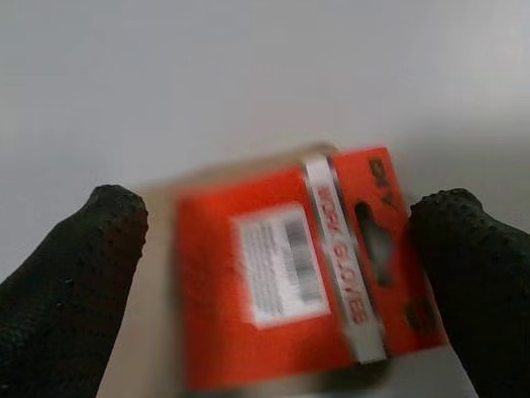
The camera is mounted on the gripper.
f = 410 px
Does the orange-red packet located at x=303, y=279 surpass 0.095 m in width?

no

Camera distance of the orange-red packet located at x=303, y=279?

10.4 cm

